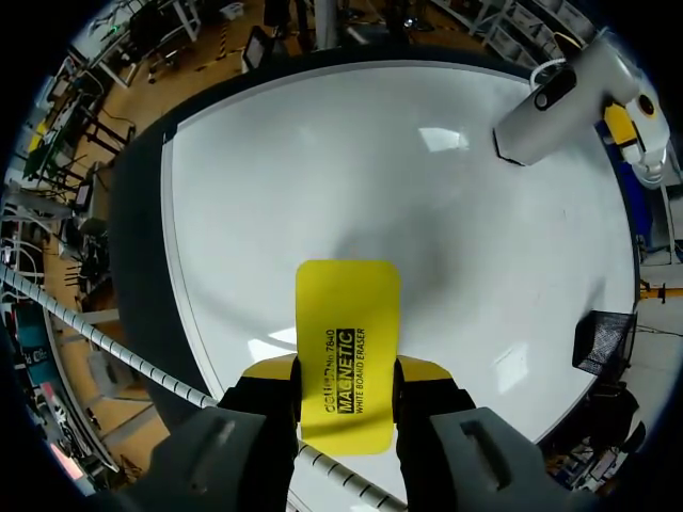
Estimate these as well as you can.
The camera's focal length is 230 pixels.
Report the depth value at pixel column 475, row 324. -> roughly 172 mm
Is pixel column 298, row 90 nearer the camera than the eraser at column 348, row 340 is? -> no
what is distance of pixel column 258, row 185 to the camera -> roughly 173 mm
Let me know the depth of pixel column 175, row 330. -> roughly 163 mm
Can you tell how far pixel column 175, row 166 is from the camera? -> roughly 172 mm
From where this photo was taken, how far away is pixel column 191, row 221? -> roughly 169 mm
